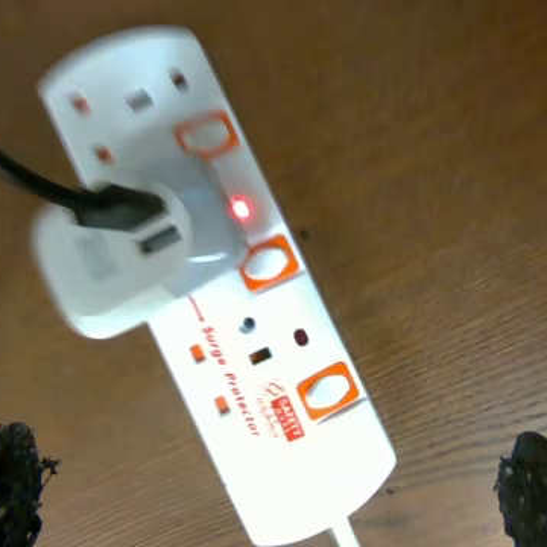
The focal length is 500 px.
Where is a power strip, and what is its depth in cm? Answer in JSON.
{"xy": [256, 354], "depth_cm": 18.6}
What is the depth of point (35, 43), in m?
0.219
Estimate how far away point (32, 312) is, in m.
0.223
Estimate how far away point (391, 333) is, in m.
0.206
